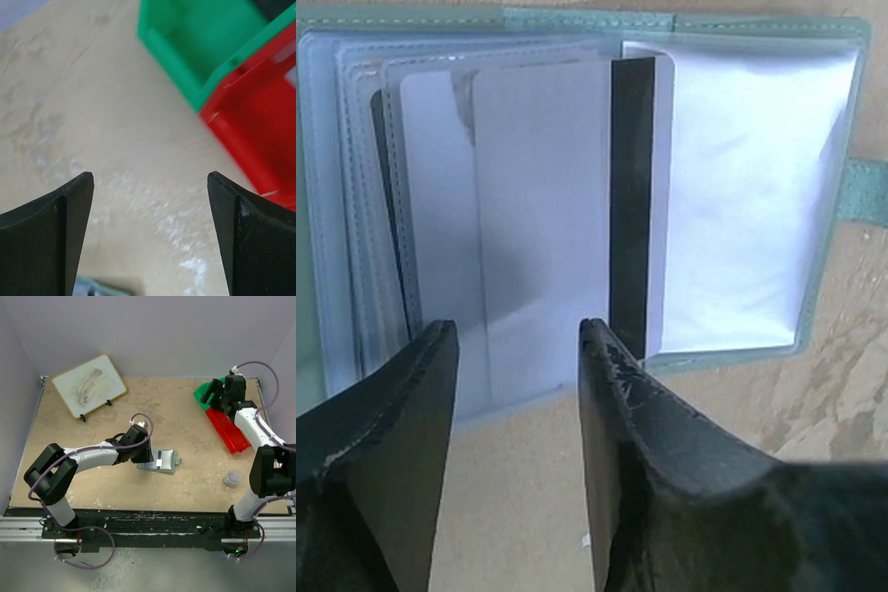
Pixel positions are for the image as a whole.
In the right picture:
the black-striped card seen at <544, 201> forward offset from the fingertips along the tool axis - 2.8 centimeters.
